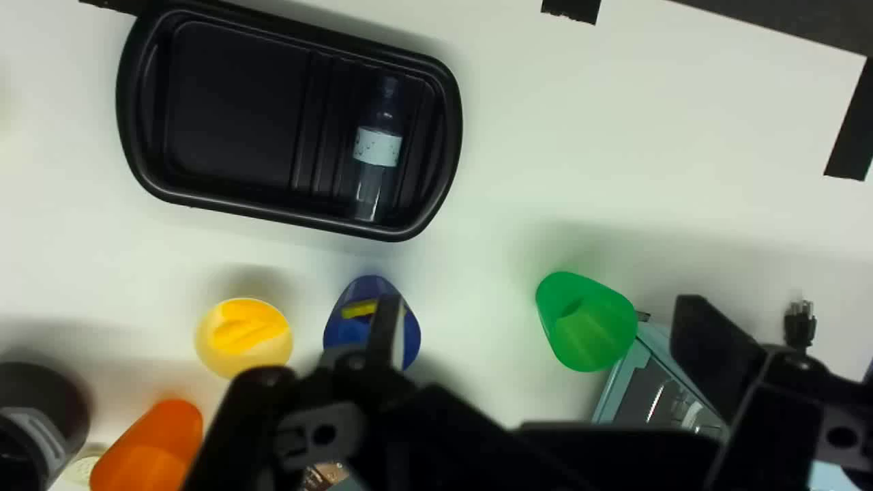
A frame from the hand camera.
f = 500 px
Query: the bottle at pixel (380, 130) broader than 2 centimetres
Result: Yes.
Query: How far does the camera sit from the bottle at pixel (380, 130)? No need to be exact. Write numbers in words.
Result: Thirty-nine centimetres.
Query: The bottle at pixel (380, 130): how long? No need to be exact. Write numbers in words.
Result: Twelve centimetres.
